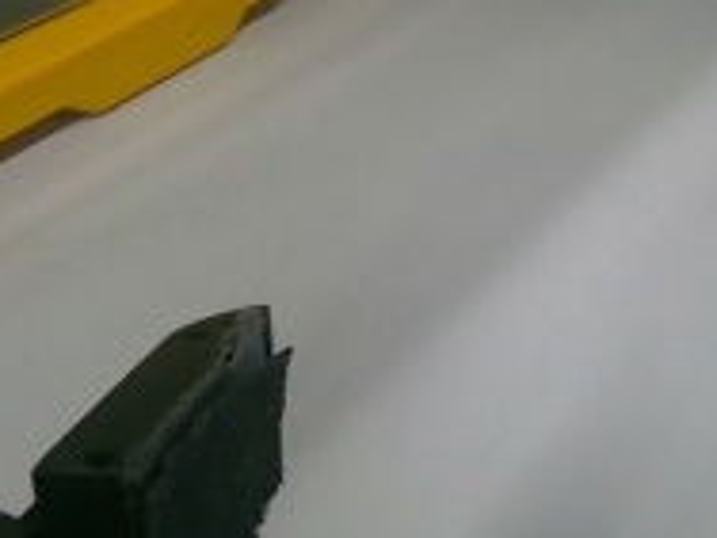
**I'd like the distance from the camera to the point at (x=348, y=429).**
The point at (x=348, y=429) appears at a camera distance of 203 mm.

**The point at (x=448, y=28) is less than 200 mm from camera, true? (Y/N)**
N

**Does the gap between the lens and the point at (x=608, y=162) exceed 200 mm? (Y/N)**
Y

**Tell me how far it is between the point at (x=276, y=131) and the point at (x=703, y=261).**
A straight line from the point at (x=276, y=131) to the point at (x=703, y=261) would be 134 mm long.

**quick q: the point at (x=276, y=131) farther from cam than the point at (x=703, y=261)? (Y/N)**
Y

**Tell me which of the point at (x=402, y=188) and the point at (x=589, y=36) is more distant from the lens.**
Comparing the point at (x=589, y=36) and the point at (x=402, y=188), the more distant object is the point at (x=589, y=36).

